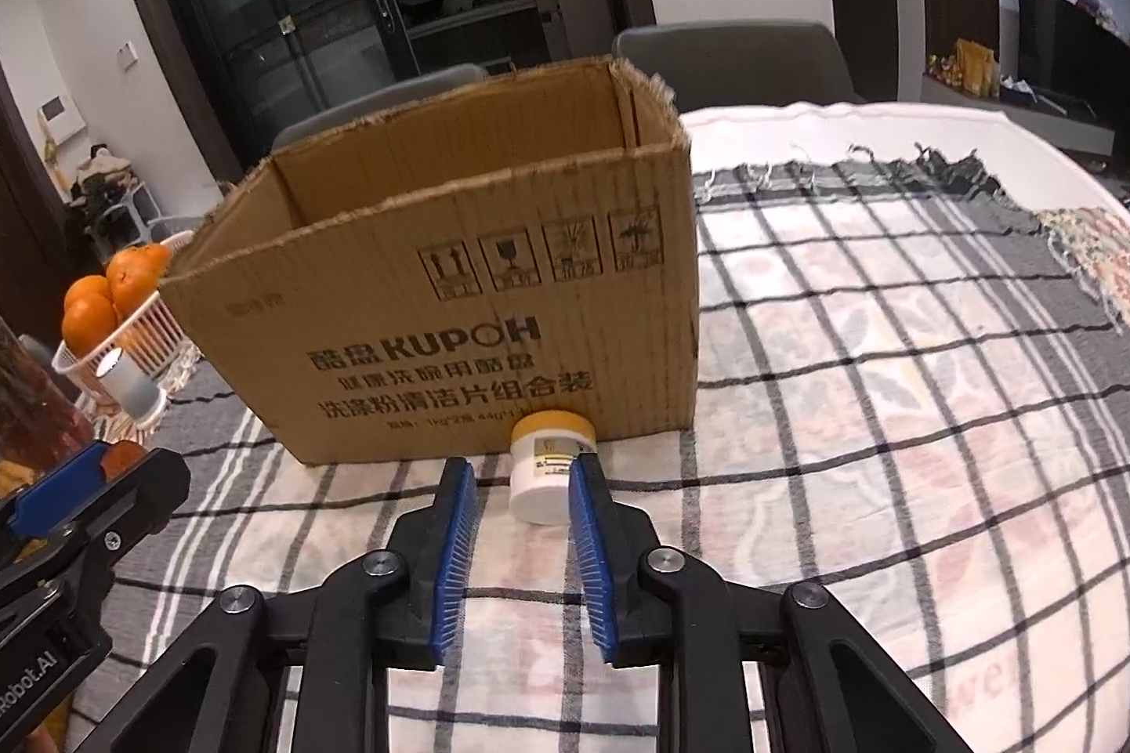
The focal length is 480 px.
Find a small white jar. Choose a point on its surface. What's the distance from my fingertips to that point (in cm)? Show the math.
Where the fingertips would meet: at (522, 479), depth ≈ 12.9 cm
Small white jar: at (551, 465), depth ≈ 19.5 cm
Forward = object depth - fingertip depth = 19.5 - 12.9 = 6.6 cm
Right of the fingertips ≈ 1.2 cm
Down from the fingertips ≈ 1.3 cm
Total distance = sqrt(forward^2 + right^2 + down^2) = sqrt(6.6^2 + 1.2^2 + 1.3^2) = 6.8 cm
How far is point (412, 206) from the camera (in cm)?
14.8
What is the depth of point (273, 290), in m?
0.174
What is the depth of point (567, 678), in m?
0.161
